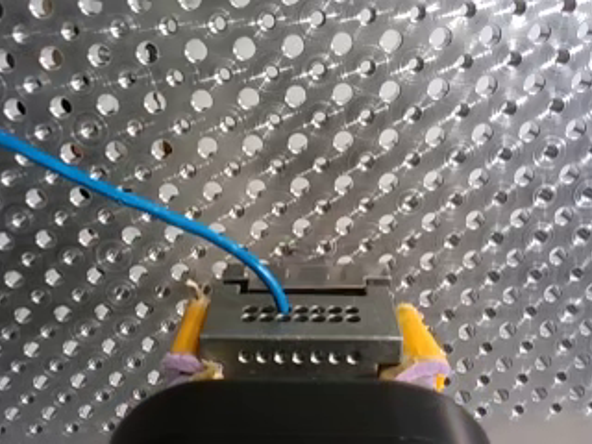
- What depth would a depth sensor at the camera report for the perforated table at <500, 139> in millimetres?
- 256 millimetres
- i need the depth for pixel <385, 74>
Give it in millimetres.
- 246 millimetres
- Say the depth of pixel <128, 354>. Give it in millimetres.
- 289 millimetres
